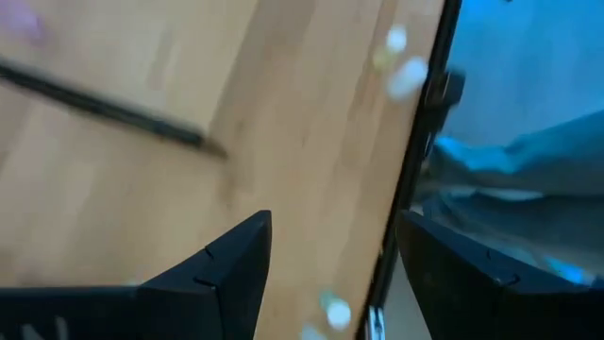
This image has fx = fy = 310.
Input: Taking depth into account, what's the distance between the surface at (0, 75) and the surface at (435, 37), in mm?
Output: 511 mm
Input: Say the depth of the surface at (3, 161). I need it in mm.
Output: 356 mm
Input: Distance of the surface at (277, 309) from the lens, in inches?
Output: 15.4 in
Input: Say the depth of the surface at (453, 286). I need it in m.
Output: 0.070 m
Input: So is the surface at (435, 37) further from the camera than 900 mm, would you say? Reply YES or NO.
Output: NO
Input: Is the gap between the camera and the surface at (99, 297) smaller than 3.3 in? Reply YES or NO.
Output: YES
